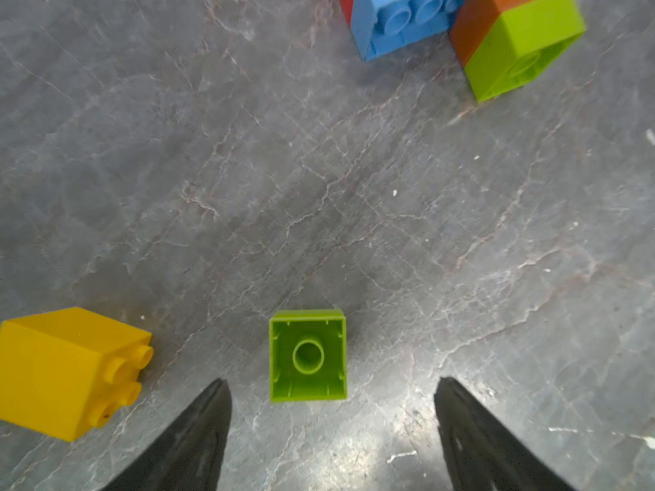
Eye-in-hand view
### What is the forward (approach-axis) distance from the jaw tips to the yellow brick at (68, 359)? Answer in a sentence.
Moving straight along its axis, the tool tip reaches the level of the yellow brick at (68, 359) after 11 millimetres.

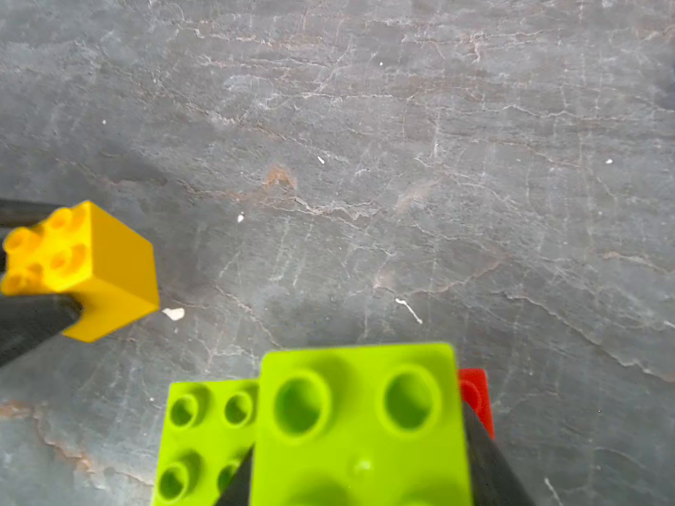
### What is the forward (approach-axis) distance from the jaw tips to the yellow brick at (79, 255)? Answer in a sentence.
Moving straight along its axis, the tool tip reaches the level of the yellow brick at (79, 255) after 49 millimetres.

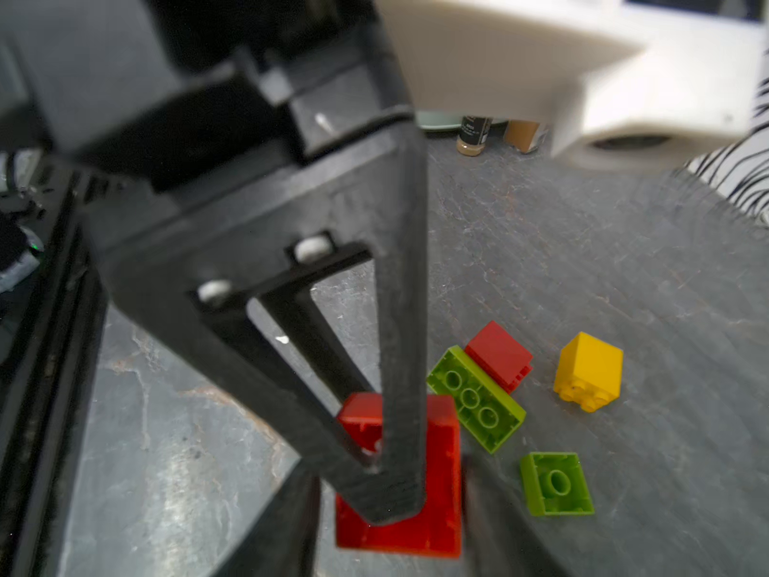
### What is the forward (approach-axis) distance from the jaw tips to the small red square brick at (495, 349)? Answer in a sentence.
Moving straight along its axis, the tool tip reaches the level of the small red square brick at (495, 349) after 135 millimetres.

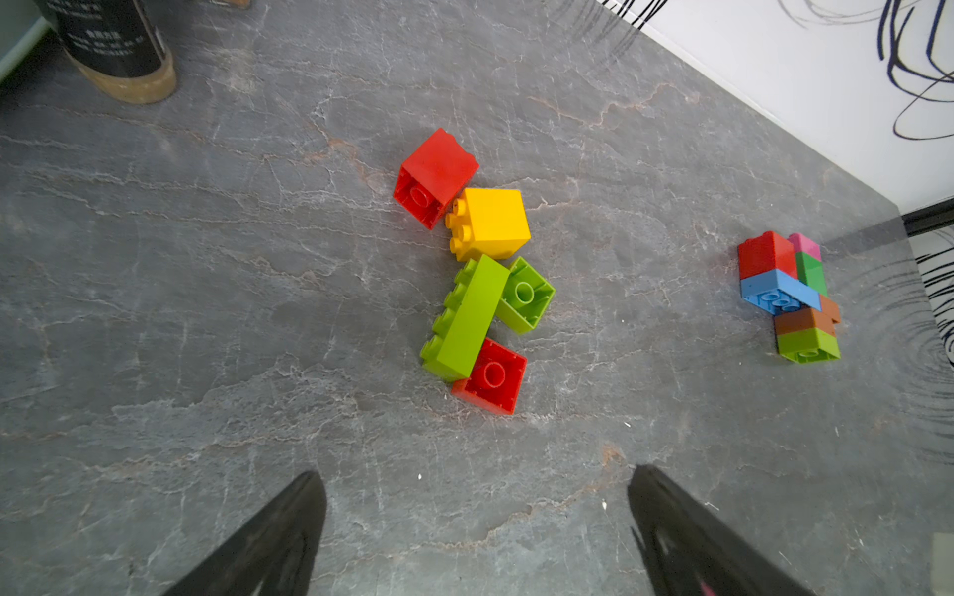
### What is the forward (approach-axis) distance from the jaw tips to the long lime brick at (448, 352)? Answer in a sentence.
Moving straight along its axis, the tool tip reaches the level of the long lime brick at (448, 352) after 77 millimetres.

